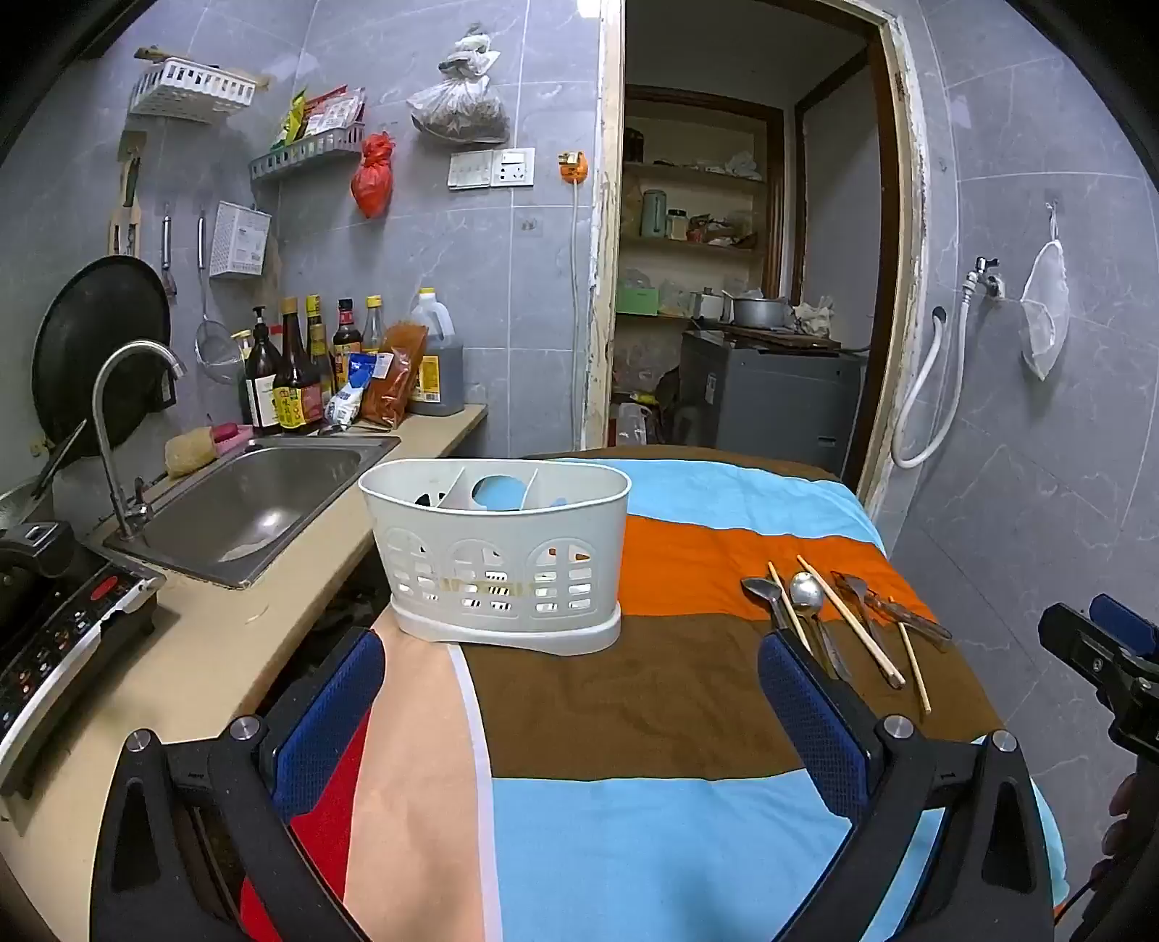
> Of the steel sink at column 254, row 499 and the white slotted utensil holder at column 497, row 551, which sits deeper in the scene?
The steel sink is further.
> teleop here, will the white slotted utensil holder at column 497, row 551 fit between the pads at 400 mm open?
Yes
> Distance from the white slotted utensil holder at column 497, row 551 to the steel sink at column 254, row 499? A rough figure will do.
Approximately 0.70 m.
